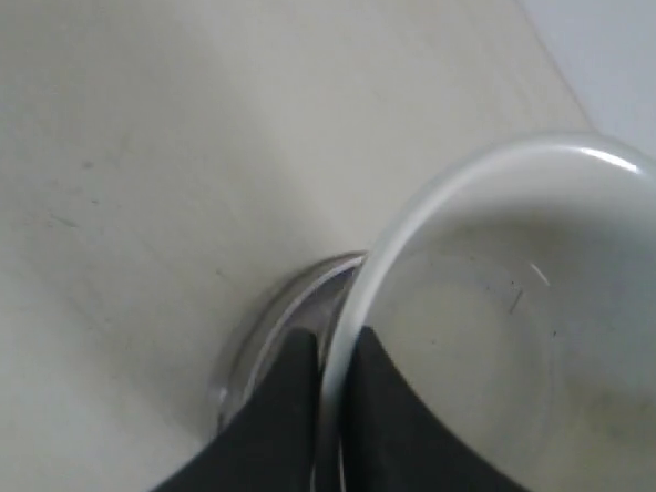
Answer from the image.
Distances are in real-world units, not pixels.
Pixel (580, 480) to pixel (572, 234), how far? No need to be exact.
71mm or so.

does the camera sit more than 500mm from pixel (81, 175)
no

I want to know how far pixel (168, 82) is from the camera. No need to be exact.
It's 265mm away.

